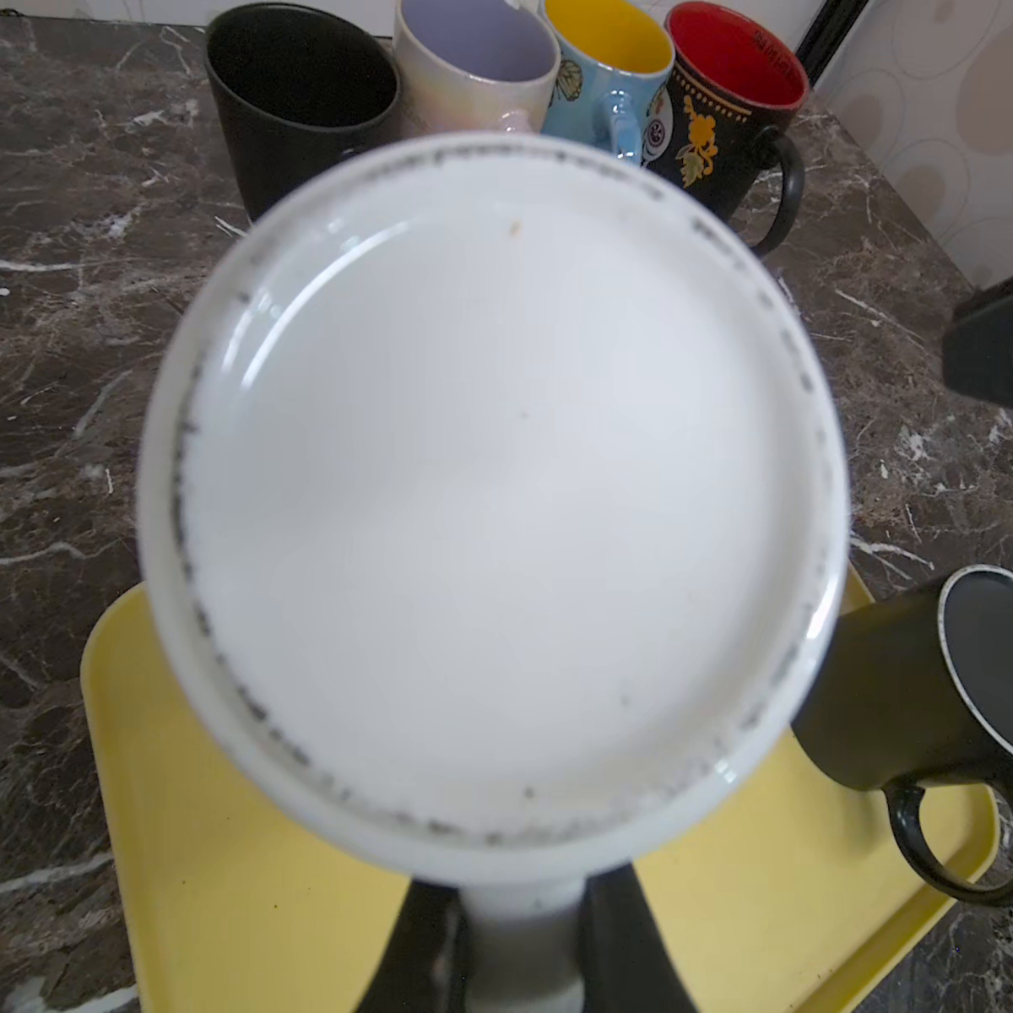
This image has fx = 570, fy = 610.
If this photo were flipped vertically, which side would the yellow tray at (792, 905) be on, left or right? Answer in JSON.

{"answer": "right"}

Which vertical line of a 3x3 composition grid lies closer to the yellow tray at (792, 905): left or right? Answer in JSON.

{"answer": "right"}

